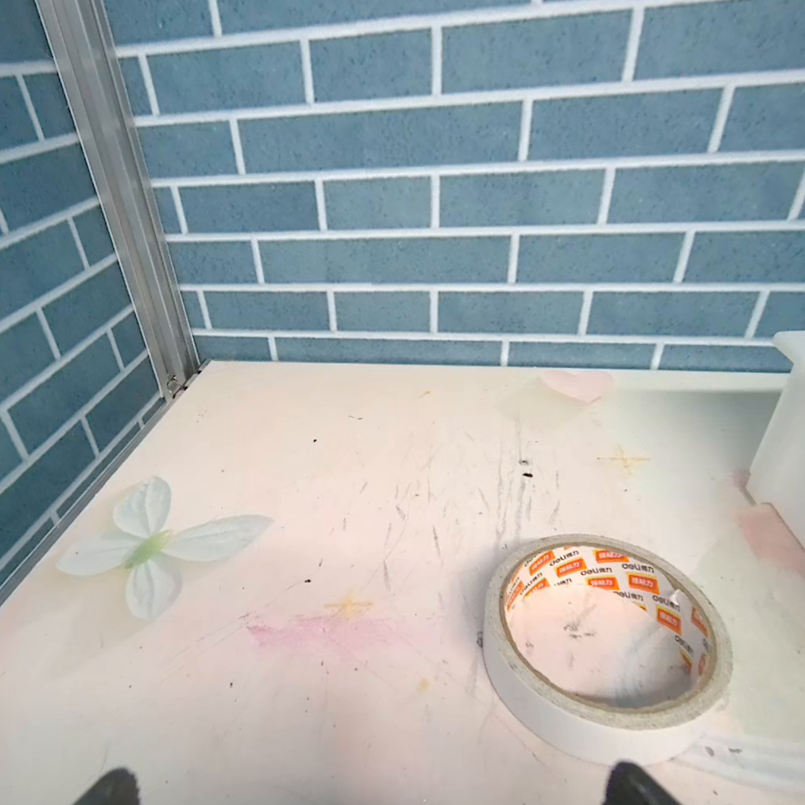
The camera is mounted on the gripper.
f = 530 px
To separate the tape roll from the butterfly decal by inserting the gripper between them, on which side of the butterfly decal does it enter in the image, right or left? right
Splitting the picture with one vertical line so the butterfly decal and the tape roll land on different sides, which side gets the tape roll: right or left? right
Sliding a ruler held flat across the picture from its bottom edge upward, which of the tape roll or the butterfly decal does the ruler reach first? the tape roll
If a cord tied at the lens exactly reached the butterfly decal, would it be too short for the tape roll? no
